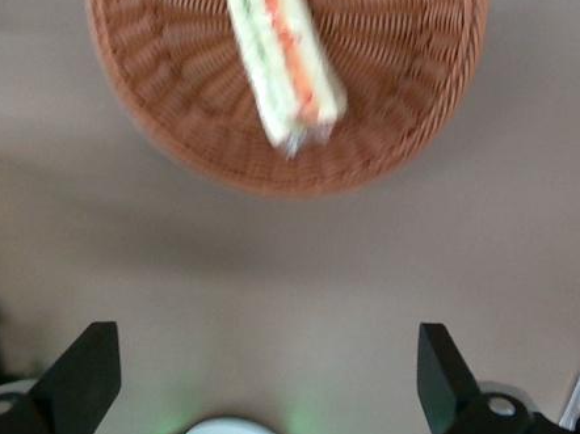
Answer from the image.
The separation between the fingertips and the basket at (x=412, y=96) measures 30 cm.
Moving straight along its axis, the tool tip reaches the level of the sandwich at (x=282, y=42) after 21 cm.
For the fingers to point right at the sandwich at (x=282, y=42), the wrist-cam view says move up.
